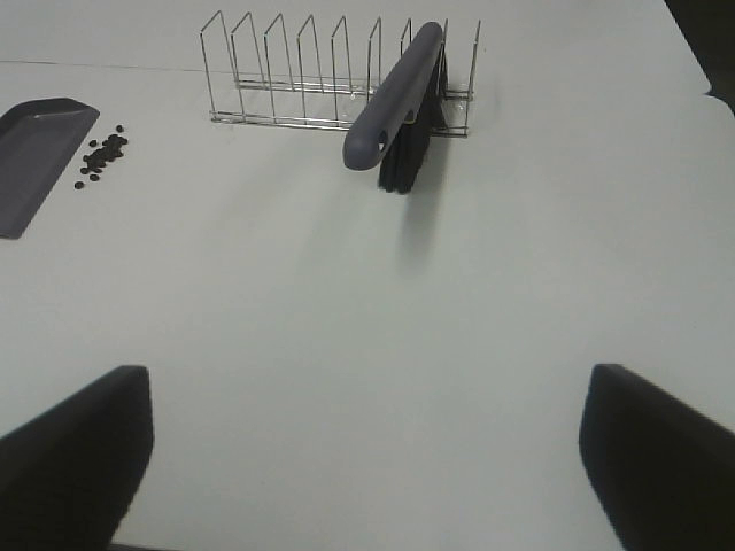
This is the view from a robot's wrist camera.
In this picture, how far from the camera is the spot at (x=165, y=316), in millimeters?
approx. 477 millimeters
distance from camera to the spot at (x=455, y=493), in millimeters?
approx. 371 millimeters
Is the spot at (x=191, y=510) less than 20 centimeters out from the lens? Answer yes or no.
no
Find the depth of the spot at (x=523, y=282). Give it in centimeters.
approx. 49.5 centimeters
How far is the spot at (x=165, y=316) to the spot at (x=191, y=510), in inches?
approx. 6.5 inches
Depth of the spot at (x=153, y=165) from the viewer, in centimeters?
approx. 62.3 centimeters
